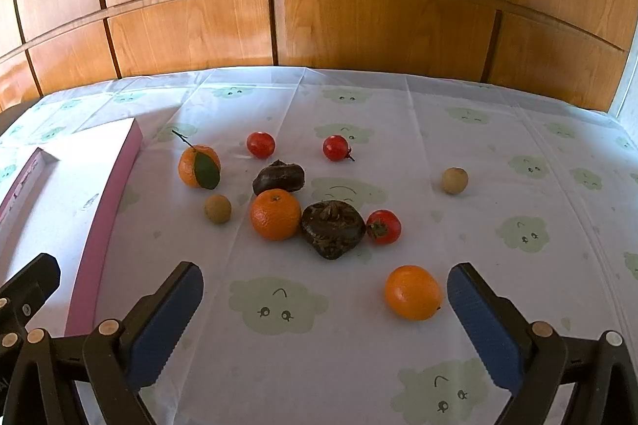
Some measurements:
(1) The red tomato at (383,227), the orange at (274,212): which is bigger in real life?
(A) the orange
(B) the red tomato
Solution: A
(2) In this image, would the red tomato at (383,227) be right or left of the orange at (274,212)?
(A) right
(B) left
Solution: A
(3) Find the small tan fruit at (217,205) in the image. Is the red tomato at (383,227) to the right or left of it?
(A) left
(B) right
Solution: B
